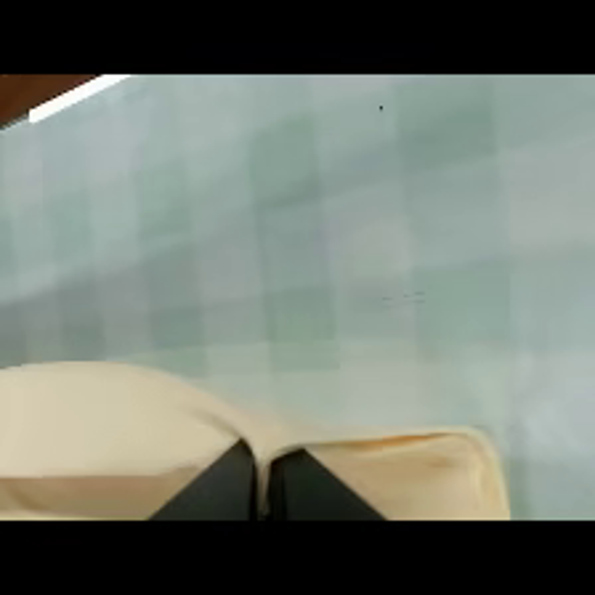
farther target (pixel (328,490), pixel (527,375)) = pixel (527,375)
pixel (529,189)–pixel (527,375) distance (mm) = 74
distance pixel (476,128) to pixel (131,208) (mm) = 204
pixel (131,208) depth (from camera) (mm) = 369
depth at pixel (529,189) (mm) = 241
